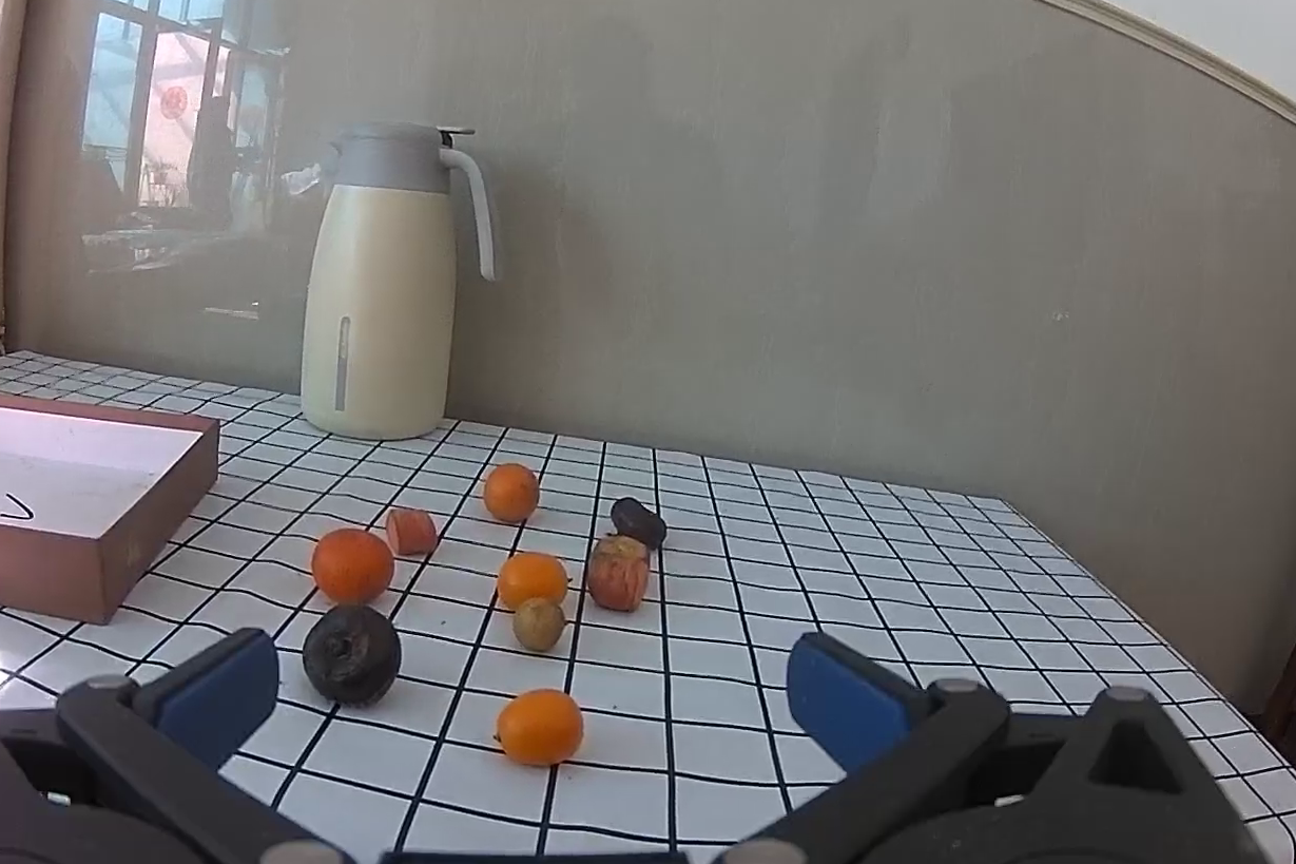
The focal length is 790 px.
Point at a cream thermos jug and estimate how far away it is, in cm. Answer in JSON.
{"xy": [380, 329], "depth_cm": 64.6}
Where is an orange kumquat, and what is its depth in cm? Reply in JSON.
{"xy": [541, 725], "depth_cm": 28.9}
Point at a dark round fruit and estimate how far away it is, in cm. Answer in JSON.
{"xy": [351, 654], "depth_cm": 31.3}
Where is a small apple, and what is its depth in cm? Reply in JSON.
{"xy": [617, 572], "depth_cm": 42.5}
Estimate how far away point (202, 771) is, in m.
0.07
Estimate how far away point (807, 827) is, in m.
0.06
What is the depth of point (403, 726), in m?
0.31
